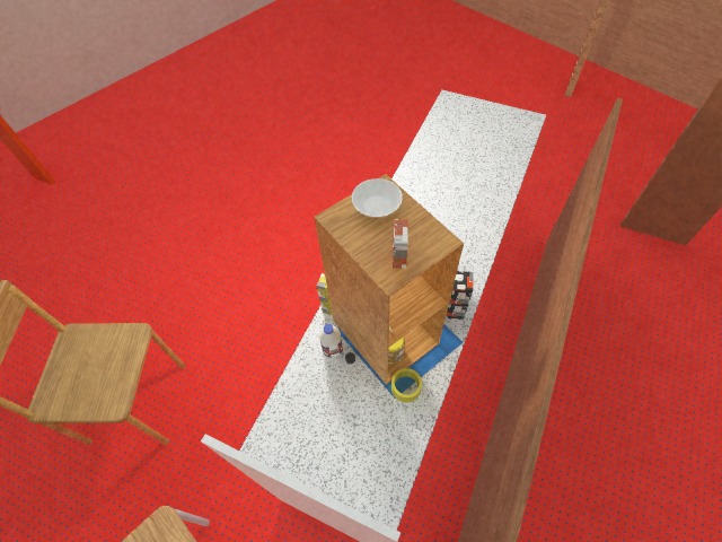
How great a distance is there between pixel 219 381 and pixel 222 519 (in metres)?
0.647

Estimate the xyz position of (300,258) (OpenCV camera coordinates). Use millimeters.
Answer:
(-364, -78, 2814)

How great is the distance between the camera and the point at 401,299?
1328 mm

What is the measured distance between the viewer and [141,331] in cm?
206.7

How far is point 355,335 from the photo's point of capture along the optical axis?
1.464 m

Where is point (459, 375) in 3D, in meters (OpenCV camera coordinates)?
(0.503, 0.532, 2.379)

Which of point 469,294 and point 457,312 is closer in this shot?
point 469,294

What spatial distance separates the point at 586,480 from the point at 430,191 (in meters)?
1.468

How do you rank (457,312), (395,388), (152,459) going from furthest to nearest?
(152,459) > (457,312) > (395,388)

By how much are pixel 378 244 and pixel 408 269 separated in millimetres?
98

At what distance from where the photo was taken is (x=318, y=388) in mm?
1490

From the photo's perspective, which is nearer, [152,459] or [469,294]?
[469,294]

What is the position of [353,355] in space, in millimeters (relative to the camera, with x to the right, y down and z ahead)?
(-24, 275, 1528)

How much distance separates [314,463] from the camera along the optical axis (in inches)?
53.88

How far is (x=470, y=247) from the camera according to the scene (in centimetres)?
176.7

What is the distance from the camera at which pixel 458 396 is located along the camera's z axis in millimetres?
2319

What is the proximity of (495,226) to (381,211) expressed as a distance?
828 millimetres

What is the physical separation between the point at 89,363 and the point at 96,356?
0.036 meters

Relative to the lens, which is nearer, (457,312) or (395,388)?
(395,388)

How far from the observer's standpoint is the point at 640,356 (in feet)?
7.869

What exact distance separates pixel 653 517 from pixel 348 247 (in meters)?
1.931

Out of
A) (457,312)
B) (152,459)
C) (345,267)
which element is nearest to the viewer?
(345,267)

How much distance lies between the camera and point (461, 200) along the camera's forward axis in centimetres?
189.6
